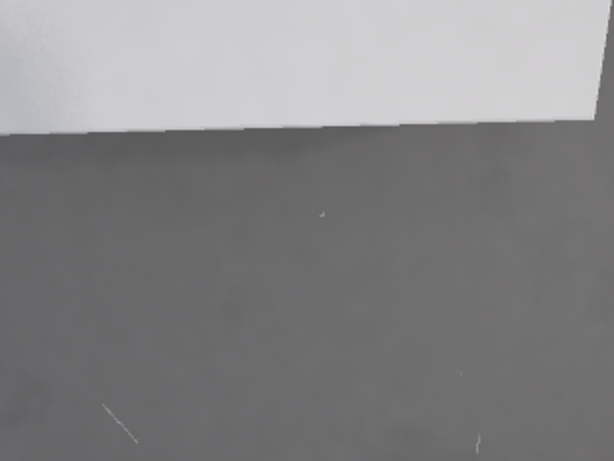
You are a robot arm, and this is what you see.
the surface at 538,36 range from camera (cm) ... 15.9
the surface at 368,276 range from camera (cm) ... 22.9
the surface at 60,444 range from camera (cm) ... 24.3
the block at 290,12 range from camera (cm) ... 15.3
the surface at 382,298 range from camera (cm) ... 23.2
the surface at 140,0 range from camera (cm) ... 15.1
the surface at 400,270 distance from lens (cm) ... 22.9
